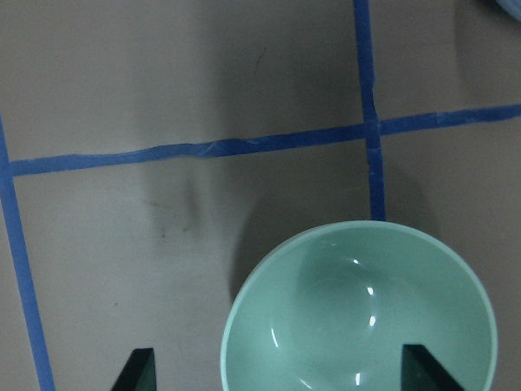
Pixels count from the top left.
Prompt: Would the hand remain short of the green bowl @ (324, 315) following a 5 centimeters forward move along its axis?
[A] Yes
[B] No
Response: A

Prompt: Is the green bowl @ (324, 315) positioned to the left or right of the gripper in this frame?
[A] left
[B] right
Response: B

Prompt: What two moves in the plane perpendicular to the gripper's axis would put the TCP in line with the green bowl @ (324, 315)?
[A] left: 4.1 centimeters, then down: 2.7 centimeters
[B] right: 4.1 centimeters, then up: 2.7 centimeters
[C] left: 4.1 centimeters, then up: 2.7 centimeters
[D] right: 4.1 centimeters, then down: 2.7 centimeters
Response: D

